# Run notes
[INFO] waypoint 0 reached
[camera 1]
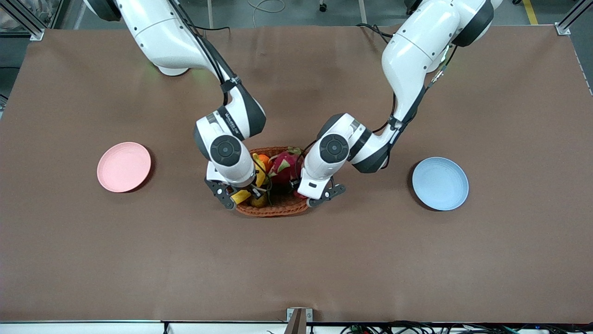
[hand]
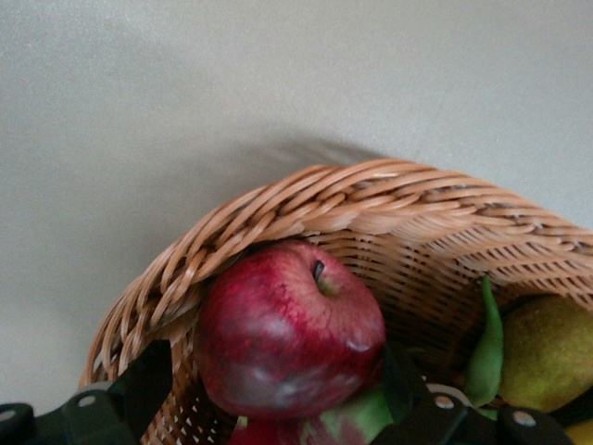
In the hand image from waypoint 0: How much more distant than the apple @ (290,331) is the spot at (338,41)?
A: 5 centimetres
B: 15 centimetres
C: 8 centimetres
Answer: A
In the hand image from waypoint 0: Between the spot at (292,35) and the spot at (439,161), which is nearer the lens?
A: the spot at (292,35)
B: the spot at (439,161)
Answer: A
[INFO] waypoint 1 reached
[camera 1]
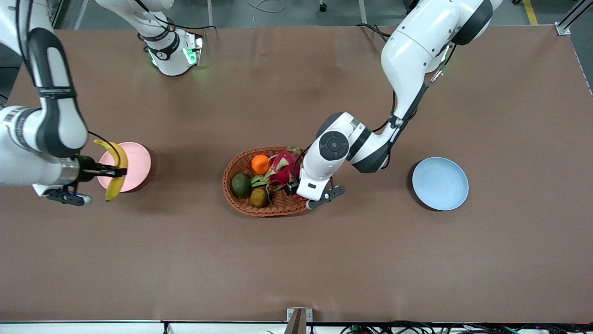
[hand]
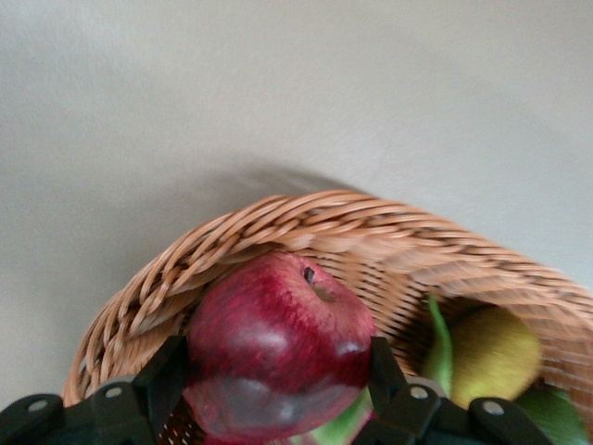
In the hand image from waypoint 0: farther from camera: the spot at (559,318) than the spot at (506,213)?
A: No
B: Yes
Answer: B
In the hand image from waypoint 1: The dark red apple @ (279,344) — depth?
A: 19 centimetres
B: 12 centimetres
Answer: B
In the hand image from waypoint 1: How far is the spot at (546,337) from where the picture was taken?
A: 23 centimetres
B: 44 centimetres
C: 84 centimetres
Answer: A
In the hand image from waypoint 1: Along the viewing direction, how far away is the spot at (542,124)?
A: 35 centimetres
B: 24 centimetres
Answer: B
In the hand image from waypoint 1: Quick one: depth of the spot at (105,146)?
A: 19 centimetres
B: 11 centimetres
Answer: A
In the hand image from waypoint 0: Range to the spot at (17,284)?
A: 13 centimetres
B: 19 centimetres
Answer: B
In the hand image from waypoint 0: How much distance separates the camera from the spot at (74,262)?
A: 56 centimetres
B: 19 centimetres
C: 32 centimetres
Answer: B
